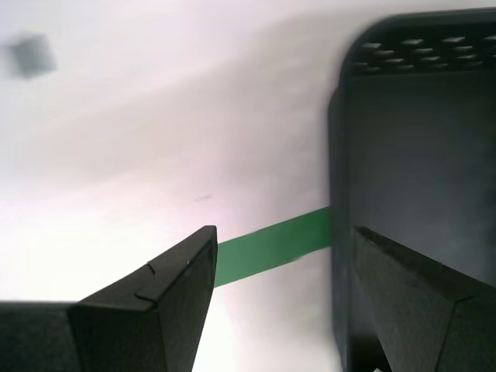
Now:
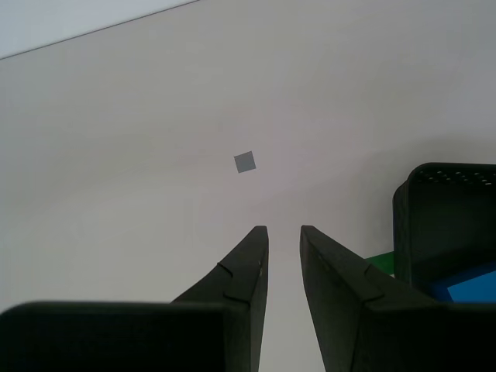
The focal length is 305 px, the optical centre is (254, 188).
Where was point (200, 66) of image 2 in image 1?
out of view
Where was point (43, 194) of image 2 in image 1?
out of view
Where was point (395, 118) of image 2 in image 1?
out of view
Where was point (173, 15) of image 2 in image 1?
out of view
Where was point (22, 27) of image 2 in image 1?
out of view
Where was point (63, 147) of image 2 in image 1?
out of view
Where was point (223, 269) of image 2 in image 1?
on the gripper
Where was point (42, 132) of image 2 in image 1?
out of view
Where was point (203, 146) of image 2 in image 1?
out of view
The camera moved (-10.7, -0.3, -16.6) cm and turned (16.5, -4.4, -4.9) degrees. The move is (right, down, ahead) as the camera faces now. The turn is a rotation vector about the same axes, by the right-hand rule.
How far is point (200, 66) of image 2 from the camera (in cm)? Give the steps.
In image 1: out of view, so can't triangulate
Depth by eye ~ 40.9 cm
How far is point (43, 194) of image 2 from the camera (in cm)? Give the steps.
In image 1: out of view, so can't triangulate
Depth by eye ~ 39.3 cm
